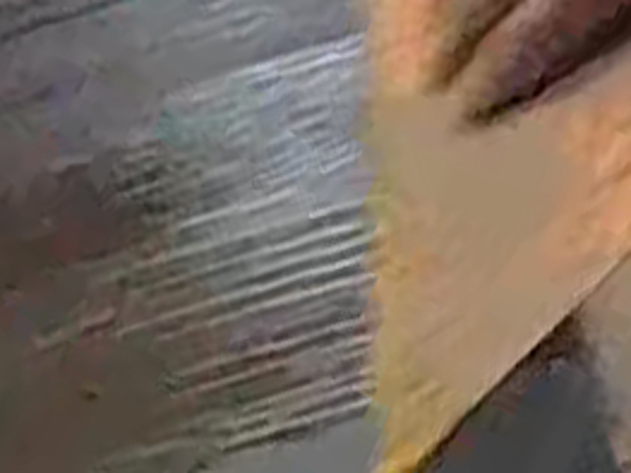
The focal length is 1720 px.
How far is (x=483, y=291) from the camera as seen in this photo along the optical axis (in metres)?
0.392

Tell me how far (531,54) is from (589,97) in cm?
2.4

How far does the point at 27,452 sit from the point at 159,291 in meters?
0.064

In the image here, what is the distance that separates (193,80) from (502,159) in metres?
0.174

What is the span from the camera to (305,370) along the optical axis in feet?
1.610

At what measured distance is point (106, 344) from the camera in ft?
1.730

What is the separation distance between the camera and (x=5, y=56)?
1.873 feet

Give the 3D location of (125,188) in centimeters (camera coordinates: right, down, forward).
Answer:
(-6.1, -1.5, 55.2)

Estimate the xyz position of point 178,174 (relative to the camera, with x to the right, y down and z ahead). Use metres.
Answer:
(-0.044, -0.020, 0.550)

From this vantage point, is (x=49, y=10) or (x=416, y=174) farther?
(x=49, y=10)

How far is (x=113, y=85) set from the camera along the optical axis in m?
0.566

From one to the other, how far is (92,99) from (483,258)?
8.16 inches

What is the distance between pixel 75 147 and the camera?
1.837 feet

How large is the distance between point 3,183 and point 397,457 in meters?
0.220

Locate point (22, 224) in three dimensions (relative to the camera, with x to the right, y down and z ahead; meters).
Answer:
(-0.095, -0.004, 0.552)

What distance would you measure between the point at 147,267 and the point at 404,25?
0.120 meters

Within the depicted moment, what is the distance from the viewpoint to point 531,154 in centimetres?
40.8

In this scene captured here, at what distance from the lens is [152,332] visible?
0.524 m

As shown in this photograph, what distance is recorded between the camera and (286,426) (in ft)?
1.605

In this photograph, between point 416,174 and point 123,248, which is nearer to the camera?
point 416,174
